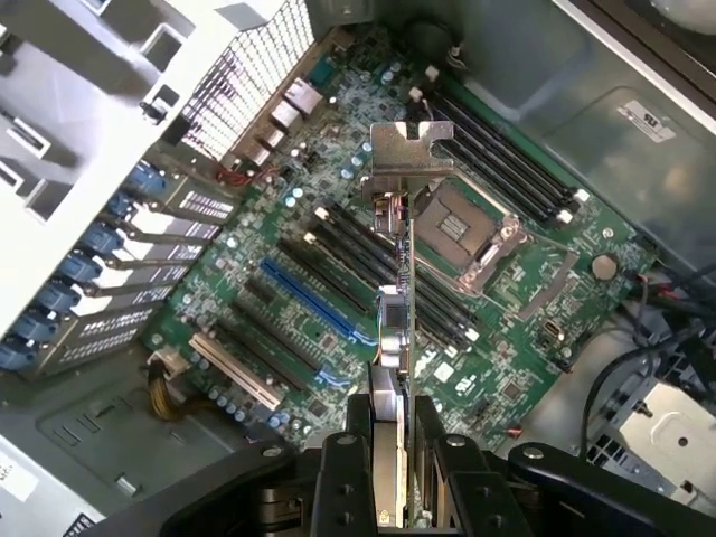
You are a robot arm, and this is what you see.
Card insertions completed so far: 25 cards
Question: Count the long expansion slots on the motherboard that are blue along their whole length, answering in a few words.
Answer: One blue slot

Question: Could you check if the CPU socket at x=465, y=229 is closer to the camera than 9.2 inches? Write 1 for yes and 0 for no.
Answer: 0

Question: For this image, determine the depth of the spot at pixel x=90, y=489.
Answer: 8.7 inches.

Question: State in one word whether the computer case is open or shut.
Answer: Open

Question: Using depth, how far is the spot at pixel x=217, y=384 from the spot at x=394, y=324?
Answer: 10.1 inches.

Question: In this photo, does the spot at x=394, y=324 lie less than 10 inches from the point the shot was taken from? Write 1 for yes and 0 for no.
Answer: 1

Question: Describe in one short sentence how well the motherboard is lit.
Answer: The motherboard is well lit, and its components are easy to see.

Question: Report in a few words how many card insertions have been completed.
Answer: 25 cards

